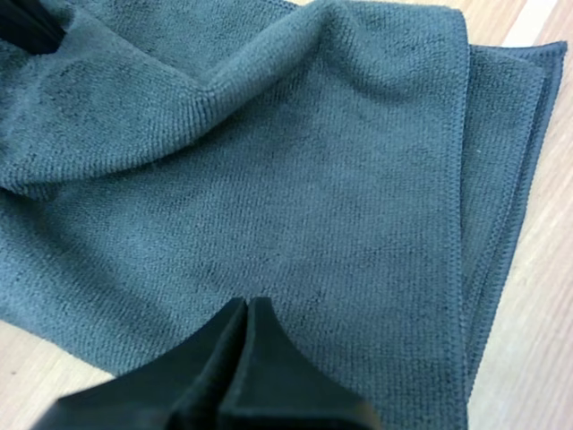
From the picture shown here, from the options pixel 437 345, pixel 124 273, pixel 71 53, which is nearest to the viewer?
pixel 437 345

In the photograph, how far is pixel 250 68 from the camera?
142 millimetres

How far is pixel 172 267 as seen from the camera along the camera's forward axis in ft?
0.477

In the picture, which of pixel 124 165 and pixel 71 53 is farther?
pixel 71 53

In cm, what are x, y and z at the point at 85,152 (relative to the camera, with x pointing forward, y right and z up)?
(15.0, -8.8, 2.8)

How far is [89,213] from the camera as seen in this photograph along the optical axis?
0.513 ft

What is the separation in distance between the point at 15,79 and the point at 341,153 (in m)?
0.172

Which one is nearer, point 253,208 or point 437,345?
point 437,345

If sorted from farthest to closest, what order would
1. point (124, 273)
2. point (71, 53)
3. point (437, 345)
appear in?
1. point (71, 53)
2. point (124, 273)
3. point (437, 345)

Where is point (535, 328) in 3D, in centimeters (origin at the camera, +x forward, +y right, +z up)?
(14.2, 10.1, -4.5)

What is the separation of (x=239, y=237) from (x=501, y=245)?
0.346ft

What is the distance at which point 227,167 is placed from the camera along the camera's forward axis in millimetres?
155

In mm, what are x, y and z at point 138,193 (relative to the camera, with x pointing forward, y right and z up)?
(158, -68, 11)

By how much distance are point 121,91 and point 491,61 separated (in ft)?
0.541

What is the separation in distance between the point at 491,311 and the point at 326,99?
4.35 inches

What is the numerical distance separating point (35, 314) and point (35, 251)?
0.025 meters

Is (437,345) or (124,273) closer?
(437,345)

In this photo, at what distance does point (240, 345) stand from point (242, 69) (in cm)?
10.7

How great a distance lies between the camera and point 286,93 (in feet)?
0.524

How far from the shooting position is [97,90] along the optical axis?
0.521 feet

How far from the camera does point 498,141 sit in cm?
14.6

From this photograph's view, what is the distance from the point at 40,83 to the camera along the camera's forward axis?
164 mm

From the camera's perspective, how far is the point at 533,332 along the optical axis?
0.464 ft
